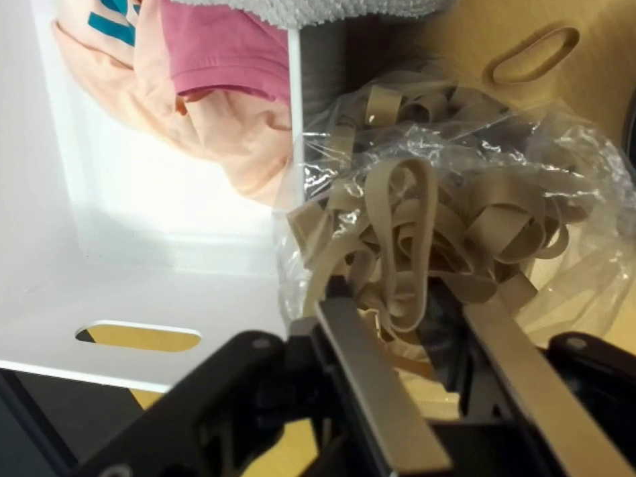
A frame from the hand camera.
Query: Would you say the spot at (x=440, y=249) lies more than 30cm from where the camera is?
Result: no
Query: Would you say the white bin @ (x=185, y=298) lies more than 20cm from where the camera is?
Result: yes
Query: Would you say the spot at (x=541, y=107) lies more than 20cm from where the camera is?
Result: yes
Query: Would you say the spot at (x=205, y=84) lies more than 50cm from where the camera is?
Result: no
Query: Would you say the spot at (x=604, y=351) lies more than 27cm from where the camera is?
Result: no
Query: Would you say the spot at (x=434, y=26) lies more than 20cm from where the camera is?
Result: yes
